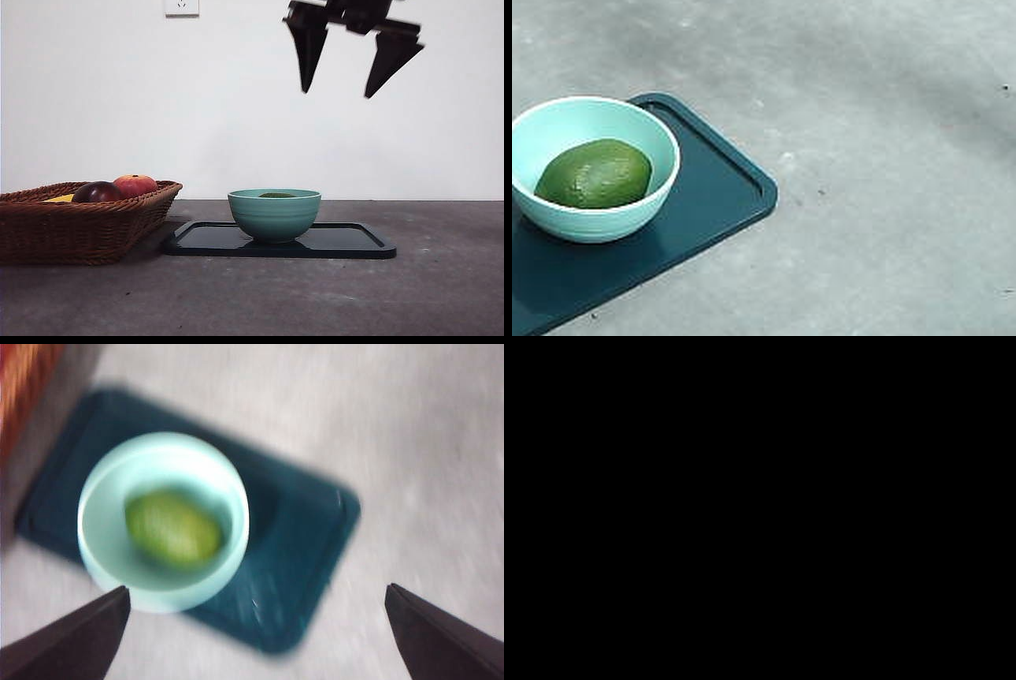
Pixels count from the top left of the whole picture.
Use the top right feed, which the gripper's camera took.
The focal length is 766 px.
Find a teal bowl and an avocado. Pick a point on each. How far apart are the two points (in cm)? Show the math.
Teal bowl: at (526, 144), depth ≈ 52.9 cm
Avocado: at (595, 172), depth ≈ 50.6 cm
Offset in the image plane ≈ 5.5 cm
Depth offset = 52.9 − 50.6 = 2.3 cm
Distance = √(offset in the image plane² + depth offset²) = √(5.5² + 2.3²) = 6.0 cm
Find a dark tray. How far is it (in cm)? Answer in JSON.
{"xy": [699, 197], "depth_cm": 57.1}
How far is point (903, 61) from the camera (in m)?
0.73
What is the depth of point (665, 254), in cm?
52.8
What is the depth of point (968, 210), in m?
0.59
